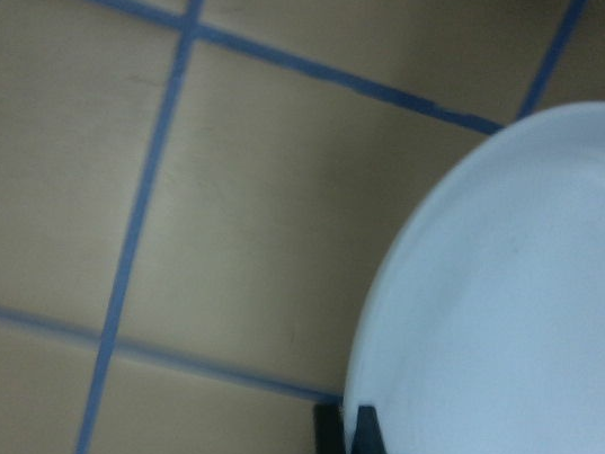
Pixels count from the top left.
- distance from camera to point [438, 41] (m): 0.355
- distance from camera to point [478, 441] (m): 0.205
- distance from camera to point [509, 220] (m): 0.200
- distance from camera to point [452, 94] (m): 0.366
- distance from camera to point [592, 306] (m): 0.209
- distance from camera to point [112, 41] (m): 0.349
